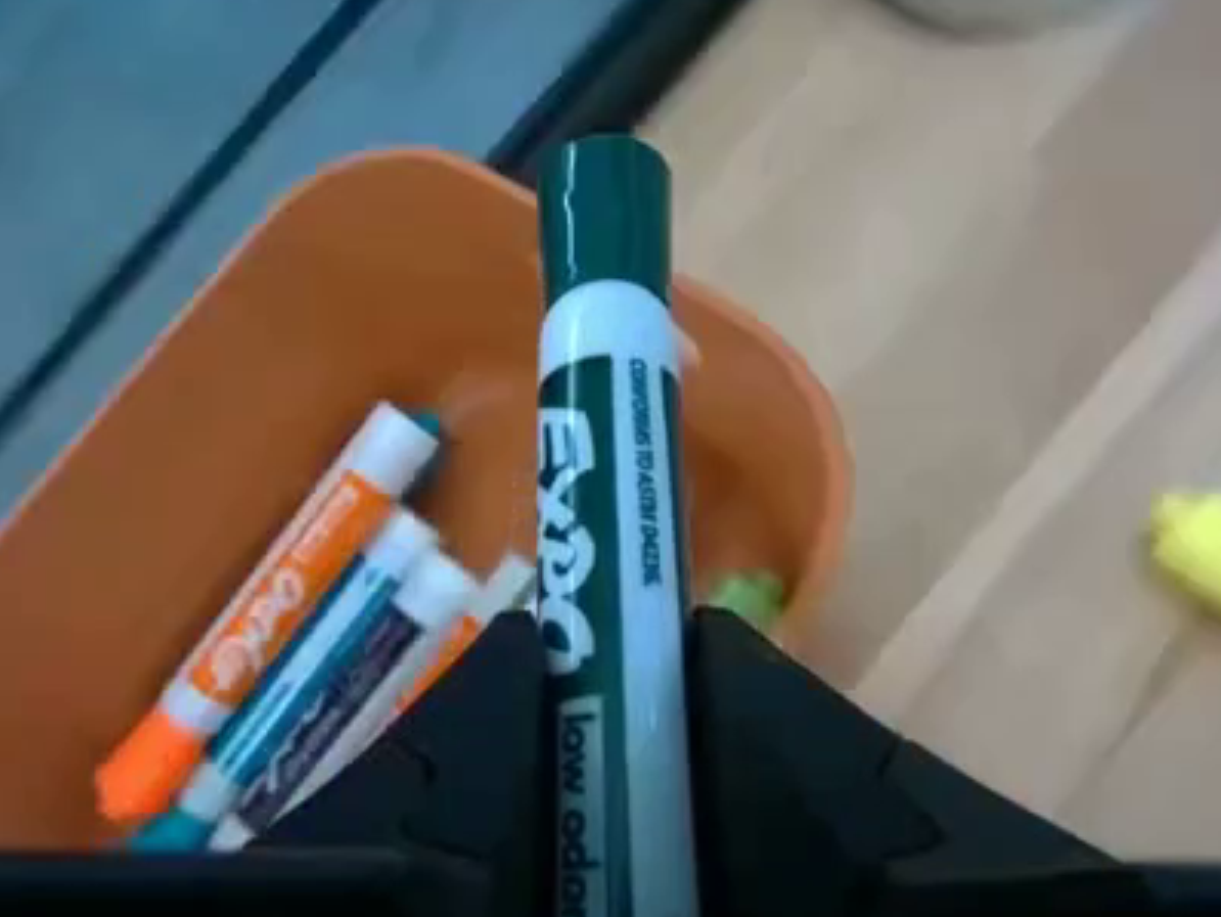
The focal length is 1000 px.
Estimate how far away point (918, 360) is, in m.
0.237
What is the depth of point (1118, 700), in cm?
19.7
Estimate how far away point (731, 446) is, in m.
0.215
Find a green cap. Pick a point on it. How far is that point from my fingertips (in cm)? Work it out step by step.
Where the fingertips would meet: pixel (613, 665), depth: about 11.0 cm
Green cap: pixel (605, 219), depth: about 10.4 cm
Ahead = object depth - fingertip depth = 10.4 - 11.0 = -0.6 cm
Right of the fingertips: about -0.1 cm
Down from the fingertips: about -4.8 cm
Distance = sqrt(ahead^2 + right^2 + down^2) = sqrt((-0.6)^2 + (-0.1)^2 + (-4.8)^2) = 4.8 cm
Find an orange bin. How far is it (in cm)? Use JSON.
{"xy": [115, 667], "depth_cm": 24.4}
